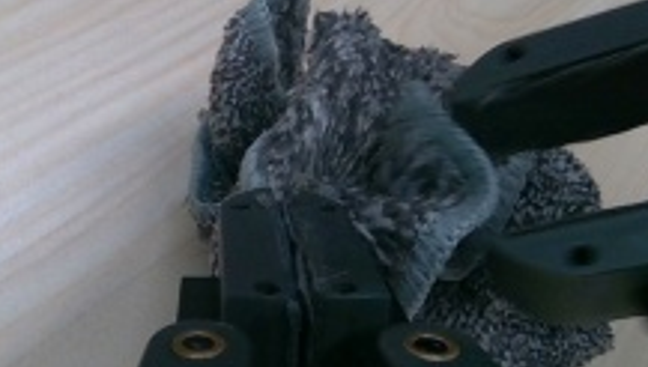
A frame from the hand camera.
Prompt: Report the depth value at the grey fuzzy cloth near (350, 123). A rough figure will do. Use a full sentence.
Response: The scene depth at the grey fuzzy cloth near (350, 123) is 10 cm.

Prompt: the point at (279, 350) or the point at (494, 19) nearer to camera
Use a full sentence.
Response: Comparing how far the point at (279, 350) and the point at (494, 19) are from the camera, the nearer is the point at (279, 350).

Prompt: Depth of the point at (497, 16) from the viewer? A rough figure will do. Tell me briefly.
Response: The depth of the point at (497, 16) is 31 cm.

